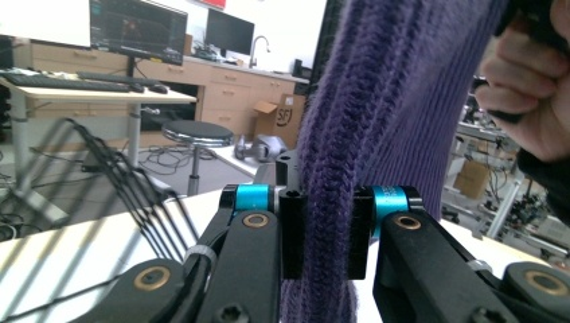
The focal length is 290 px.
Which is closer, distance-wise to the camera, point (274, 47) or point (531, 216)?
point (531, 216)

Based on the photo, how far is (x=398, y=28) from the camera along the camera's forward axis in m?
0.07

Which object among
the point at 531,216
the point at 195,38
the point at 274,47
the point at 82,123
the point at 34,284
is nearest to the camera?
the point at 34,284

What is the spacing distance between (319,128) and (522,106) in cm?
21.9

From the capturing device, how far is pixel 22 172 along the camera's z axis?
144.4 centimetres

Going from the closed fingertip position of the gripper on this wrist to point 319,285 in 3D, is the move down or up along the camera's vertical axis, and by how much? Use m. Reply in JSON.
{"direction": "down", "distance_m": 0.028}

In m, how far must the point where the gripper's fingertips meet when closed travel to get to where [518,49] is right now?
0.20

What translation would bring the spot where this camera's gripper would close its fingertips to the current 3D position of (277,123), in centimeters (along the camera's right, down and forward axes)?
(-9.4, -42.7, 311.4)

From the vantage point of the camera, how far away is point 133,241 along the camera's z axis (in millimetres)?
379

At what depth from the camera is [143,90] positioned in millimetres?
1512

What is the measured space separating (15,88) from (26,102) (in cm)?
33.3

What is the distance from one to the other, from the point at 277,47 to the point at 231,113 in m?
1.22

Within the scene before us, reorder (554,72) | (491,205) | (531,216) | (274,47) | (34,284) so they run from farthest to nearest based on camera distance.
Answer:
(274,47) > (491,205) > (531,216) > (34,284) > (554,72)

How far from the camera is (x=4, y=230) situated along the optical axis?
126.2cm

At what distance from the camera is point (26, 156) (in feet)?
4.70

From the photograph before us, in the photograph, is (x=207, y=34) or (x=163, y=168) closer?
(x=163, y=168)

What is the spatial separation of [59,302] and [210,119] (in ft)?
9.47

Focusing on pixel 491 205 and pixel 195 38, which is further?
pixel 195 38

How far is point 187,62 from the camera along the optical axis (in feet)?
8.57

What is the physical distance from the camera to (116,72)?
2.28 metres

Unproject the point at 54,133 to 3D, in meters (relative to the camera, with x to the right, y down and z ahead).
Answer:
(-1.205, -0.142, 1.510)

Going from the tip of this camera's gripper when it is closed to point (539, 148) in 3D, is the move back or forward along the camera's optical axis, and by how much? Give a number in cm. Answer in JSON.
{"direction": "forward", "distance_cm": 11.5}

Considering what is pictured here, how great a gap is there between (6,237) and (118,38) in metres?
1.11

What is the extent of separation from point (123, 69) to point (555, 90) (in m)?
2.65

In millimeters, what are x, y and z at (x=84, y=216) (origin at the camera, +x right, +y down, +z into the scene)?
(-1050, 286, 1511)

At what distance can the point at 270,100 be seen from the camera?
142.02 inches

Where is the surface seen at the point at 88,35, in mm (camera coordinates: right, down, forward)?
(-985, -626, 1444)
